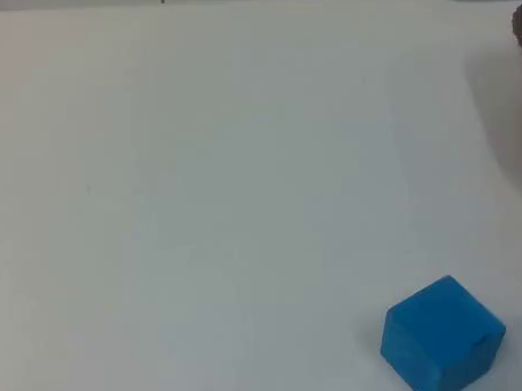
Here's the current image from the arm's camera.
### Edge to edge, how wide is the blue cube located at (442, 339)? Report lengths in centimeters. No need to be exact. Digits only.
7

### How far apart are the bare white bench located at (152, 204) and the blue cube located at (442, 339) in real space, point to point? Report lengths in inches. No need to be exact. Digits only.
10

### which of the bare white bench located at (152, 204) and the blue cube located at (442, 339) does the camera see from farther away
bare white bench

